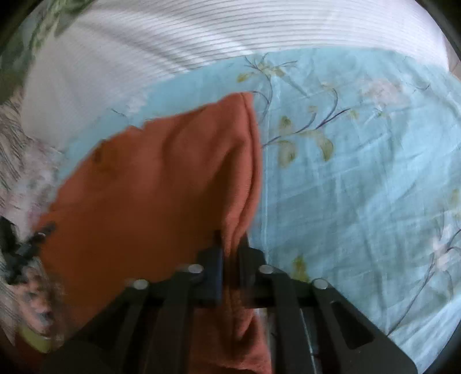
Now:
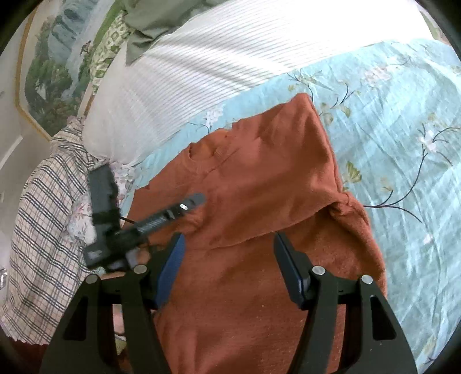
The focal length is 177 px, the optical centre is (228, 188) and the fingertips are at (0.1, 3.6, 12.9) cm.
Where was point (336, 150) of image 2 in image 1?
[283, 224]
